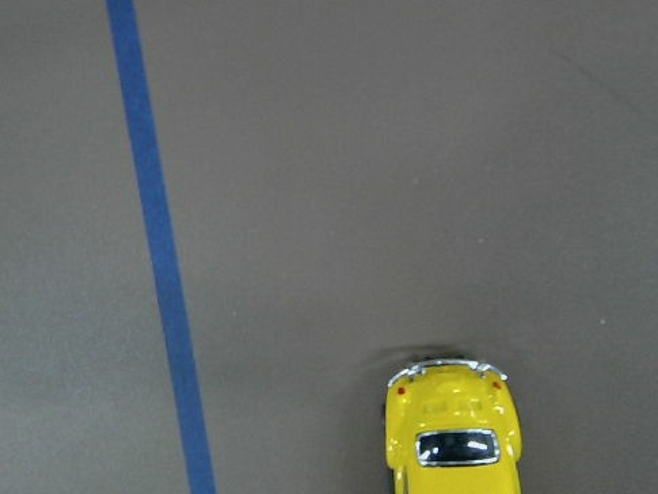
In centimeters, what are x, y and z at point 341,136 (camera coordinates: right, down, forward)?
(0.4, -4.0, 22.3)

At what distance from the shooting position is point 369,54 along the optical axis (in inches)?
8.62

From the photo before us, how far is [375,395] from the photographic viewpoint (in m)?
0.233

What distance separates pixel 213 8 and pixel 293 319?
0.116 m

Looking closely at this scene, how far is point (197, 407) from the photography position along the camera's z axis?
0.786 feet

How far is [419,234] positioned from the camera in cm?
22.5

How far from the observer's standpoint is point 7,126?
9.21 inches

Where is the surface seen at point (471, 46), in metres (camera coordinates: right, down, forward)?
(0.050, -0.070, 0.216)

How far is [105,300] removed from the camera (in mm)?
238

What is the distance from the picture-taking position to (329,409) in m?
0.235

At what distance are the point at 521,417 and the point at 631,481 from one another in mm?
46

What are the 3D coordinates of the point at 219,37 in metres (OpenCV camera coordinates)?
(-0.039, -0.075, 0.223)

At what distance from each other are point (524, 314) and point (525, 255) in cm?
2.1

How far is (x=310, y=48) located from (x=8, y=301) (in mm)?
149

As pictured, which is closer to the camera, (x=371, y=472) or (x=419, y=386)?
(x=419, y=386)

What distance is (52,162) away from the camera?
0.234 meters

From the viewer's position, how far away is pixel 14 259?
239 millimetres

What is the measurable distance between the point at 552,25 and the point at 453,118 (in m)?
0.046

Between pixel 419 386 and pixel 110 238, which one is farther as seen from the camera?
pixel 110 238

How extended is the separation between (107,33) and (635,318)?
216mm
